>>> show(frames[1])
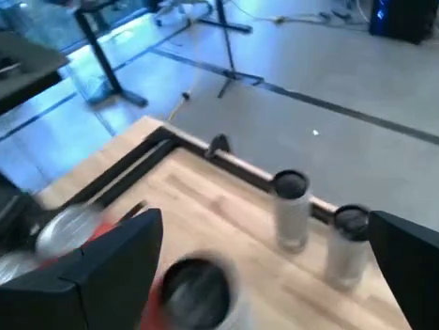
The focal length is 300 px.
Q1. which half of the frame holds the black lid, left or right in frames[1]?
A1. Right

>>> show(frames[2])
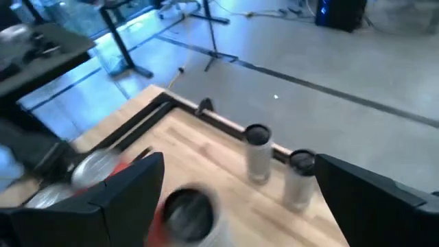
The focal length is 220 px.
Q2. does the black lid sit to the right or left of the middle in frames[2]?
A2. Right

